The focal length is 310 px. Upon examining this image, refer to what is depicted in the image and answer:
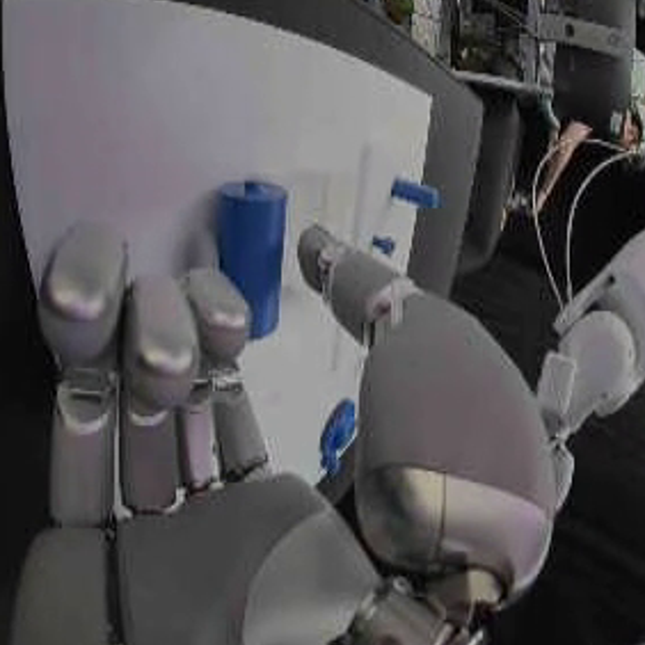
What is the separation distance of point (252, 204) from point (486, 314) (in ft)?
8.001

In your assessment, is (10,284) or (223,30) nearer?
(10,284)

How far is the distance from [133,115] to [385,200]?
22.3cm

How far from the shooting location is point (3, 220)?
0.066 metres

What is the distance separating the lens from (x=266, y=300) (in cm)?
14.7

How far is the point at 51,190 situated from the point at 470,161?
669mm

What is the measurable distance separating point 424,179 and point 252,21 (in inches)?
11.39

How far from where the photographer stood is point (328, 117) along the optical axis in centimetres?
18.0

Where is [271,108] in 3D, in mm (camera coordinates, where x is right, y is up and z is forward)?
(-24, 89, 142)

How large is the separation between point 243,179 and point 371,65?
13.8cm

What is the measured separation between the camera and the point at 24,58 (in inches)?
2.01

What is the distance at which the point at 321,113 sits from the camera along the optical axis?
0.173 metres

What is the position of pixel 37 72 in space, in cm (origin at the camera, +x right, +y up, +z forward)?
(-9.0, 6.5, 5.7)

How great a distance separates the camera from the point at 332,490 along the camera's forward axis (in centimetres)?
46.8

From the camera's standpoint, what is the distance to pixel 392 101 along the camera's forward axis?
239 millimetres

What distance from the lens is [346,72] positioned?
0.180 metres

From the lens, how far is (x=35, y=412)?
9.4 centimetres

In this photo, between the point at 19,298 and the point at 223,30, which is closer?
the point at 19,298

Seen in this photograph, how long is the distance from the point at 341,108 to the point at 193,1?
0.118 m

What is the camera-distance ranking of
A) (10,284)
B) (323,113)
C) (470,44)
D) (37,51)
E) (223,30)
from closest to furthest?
1. (37,51)
2. (10,284)
3. (223,30)
4. (323,113)
5. (470,44)

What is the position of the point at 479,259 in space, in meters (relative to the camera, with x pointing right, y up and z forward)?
(0.803, 0.243, 1.461)

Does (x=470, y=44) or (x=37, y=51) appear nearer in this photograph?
(x=37, y=51)

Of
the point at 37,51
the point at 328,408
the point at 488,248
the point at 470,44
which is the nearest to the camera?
the point at 37,51
